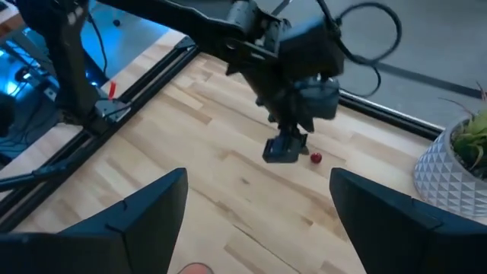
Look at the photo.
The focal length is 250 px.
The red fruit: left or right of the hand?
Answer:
right
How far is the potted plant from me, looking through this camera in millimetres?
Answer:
355
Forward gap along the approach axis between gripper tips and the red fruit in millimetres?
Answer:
362
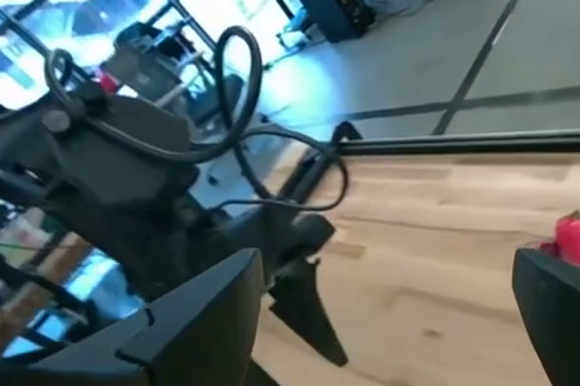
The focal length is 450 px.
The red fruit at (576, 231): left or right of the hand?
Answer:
right
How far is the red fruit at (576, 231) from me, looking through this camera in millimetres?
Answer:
451
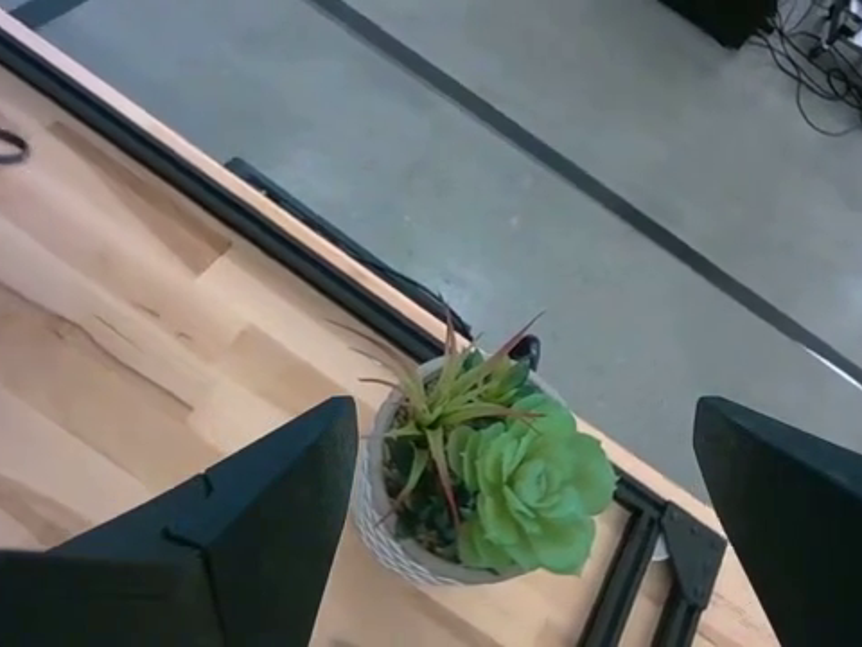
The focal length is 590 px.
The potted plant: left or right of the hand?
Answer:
left
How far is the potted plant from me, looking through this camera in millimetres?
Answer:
298
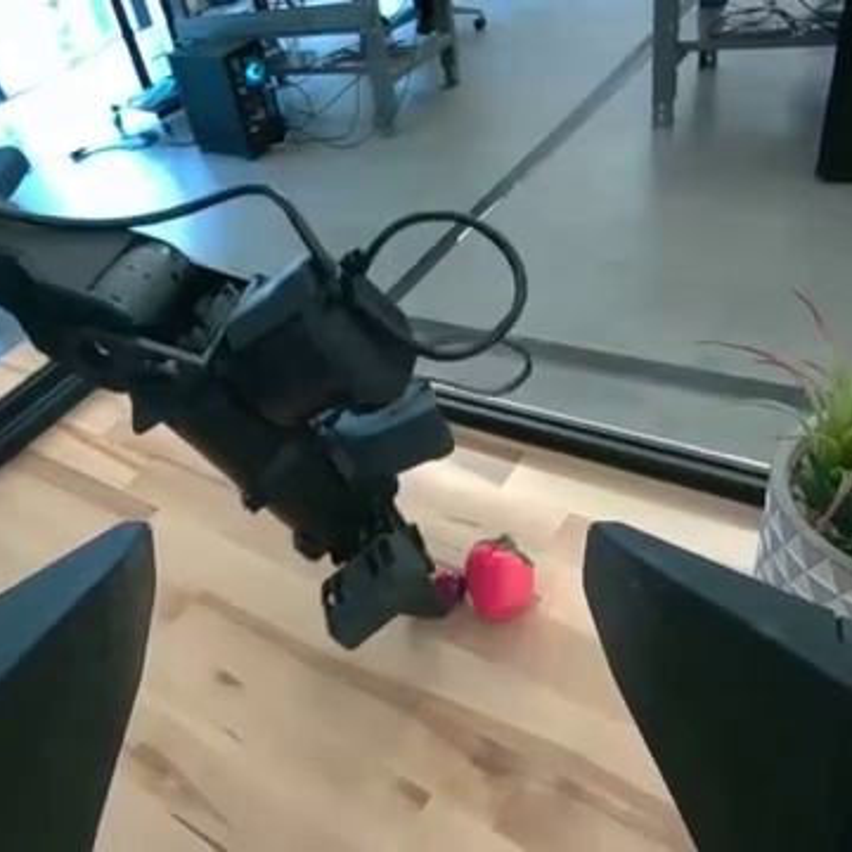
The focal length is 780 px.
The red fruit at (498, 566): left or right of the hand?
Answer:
right
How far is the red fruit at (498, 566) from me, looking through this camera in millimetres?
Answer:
481
